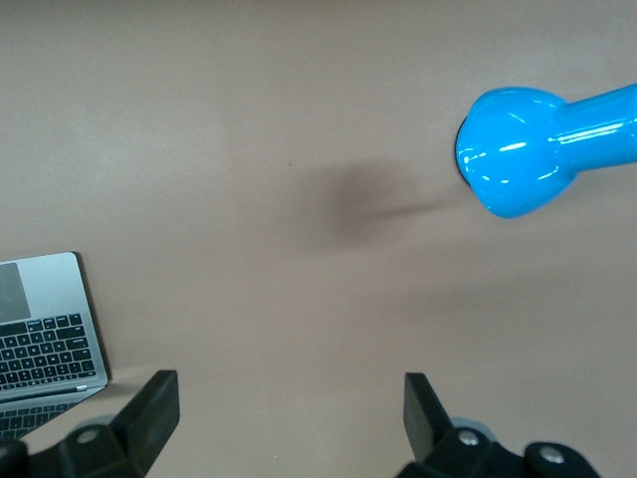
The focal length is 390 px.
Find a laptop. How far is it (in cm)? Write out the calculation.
Position in the image: (54, 367)
Opposite edges: (54, 254), (54, 416)
Span in pixels = 416 − 254 = 162 px
Actual span ≈ 23.8 cm
Depth = focal length × actual span / span in pixels = 390 × 23.8 / 162 = 57.3 cm
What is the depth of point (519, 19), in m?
0.536
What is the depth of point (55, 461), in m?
0.099
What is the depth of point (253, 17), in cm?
52.3
